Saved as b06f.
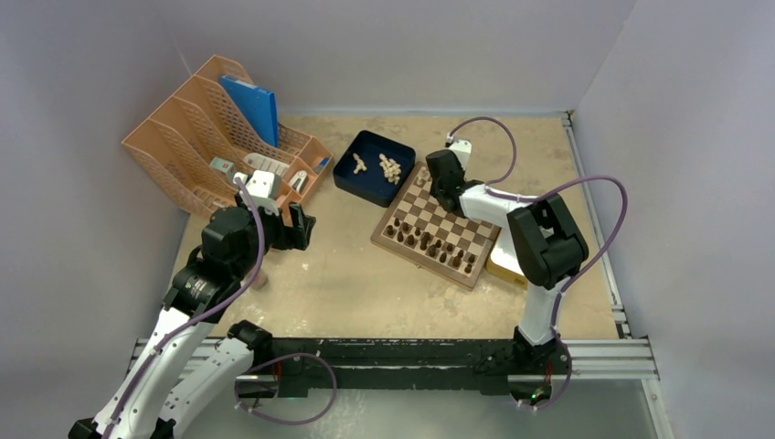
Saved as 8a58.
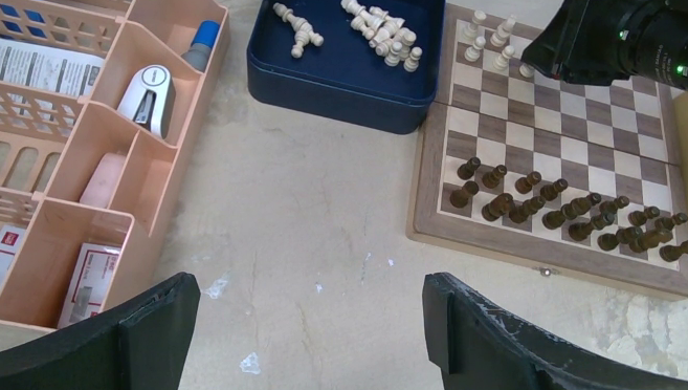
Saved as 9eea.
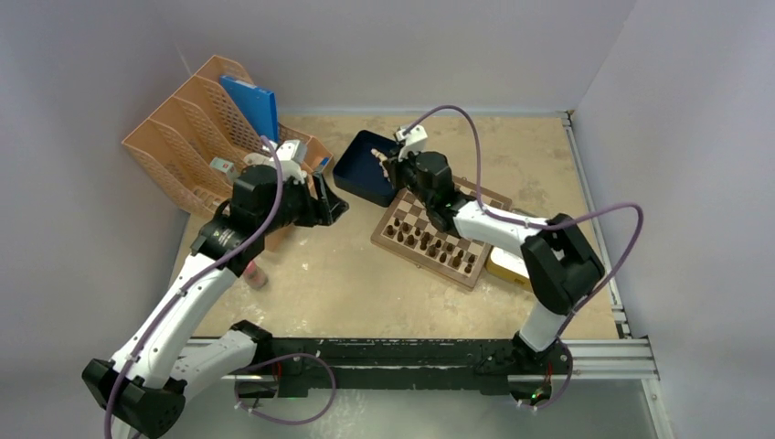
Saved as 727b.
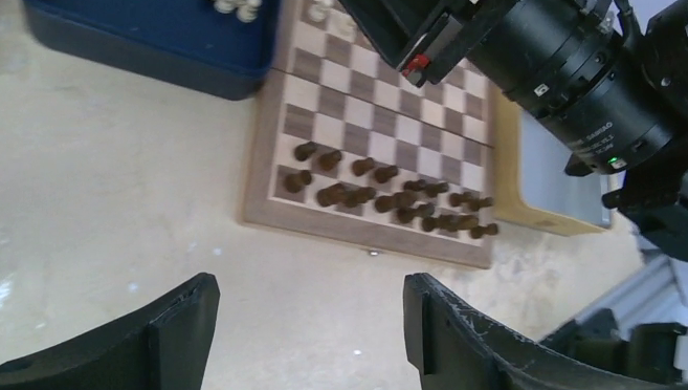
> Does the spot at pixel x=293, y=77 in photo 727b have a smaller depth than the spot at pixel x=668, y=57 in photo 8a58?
No.
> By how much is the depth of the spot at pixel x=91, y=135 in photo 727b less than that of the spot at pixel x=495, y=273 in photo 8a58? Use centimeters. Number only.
8.1
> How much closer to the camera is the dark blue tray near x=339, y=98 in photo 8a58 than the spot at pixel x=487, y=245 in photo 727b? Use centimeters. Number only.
7.5
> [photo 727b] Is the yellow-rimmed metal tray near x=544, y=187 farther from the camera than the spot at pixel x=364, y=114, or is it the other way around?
yellow-rimmed metal tray near x=544, y=187
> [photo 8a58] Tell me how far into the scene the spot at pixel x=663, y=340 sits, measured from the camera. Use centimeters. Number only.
43.5
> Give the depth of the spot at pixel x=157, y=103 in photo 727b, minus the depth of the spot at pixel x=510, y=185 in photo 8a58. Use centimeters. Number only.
-6.3
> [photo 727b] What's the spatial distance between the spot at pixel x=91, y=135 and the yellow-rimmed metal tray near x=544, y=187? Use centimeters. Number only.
54.1
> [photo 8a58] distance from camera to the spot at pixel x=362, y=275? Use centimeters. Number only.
40.9
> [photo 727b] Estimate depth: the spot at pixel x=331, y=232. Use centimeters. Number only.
41.3
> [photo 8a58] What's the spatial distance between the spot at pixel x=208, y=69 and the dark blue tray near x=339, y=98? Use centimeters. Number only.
12.5
